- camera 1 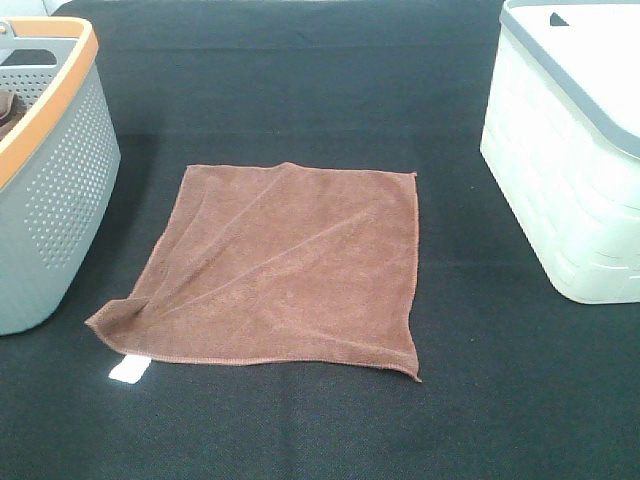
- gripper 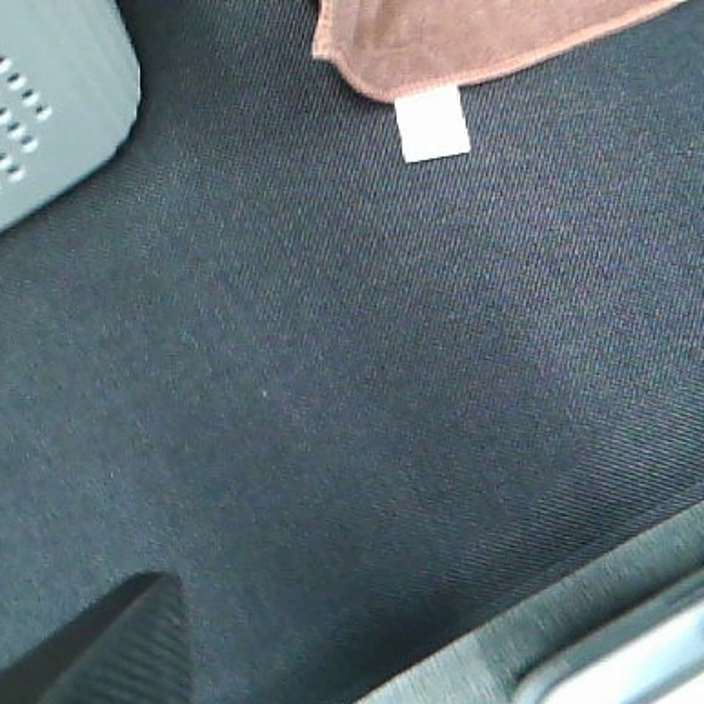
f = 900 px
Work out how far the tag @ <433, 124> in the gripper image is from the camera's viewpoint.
0.359 m from the camera.
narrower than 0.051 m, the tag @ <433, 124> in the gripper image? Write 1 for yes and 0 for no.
1
